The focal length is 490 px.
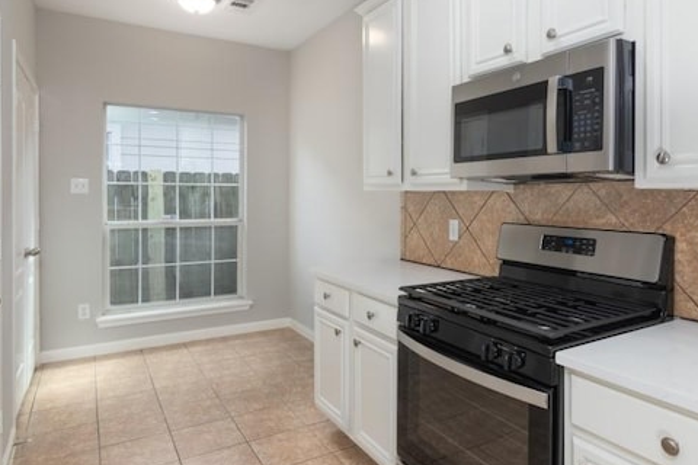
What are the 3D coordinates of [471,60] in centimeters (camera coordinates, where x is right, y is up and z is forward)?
(51, 71, 196)

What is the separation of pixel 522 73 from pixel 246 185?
3.43 m

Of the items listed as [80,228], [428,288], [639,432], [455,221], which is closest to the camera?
[639,432]

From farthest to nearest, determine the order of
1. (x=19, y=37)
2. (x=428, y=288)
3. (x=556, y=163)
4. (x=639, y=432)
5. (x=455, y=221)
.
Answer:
(x=19, y=37) → (x=455, y=221) → (x=428, y=288) → (x=556, y=163) → (x=639, y=432)

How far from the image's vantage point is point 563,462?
1285 mm

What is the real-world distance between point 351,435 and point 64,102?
335 centimetres

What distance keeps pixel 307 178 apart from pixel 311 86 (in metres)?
0.81

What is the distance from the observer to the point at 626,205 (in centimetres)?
169

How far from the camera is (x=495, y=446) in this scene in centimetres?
148

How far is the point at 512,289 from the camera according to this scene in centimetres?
187

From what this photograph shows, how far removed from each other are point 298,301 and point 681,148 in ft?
12.5

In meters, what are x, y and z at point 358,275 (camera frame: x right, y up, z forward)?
(0.05, -0.21, 2.49)

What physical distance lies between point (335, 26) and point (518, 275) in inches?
107

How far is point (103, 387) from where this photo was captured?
3.54m

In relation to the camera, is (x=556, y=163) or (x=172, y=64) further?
(x=172, y=64)

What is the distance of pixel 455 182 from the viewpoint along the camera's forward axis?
2.12m

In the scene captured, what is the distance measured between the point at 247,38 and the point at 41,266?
250 centimetres

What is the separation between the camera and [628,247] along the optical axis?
5.34 feet

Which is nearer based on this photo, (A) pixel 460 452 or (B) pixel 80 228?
(A) pixel 460 452

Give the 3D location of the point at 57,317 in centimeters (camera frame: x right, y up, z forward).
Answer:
(-227, -66, 406)

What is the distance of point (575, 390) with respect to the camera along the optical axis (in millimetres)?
1244

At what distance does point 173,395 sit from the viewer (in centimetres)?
336

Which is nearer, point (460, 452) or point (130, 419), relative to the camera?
point (460, 452)
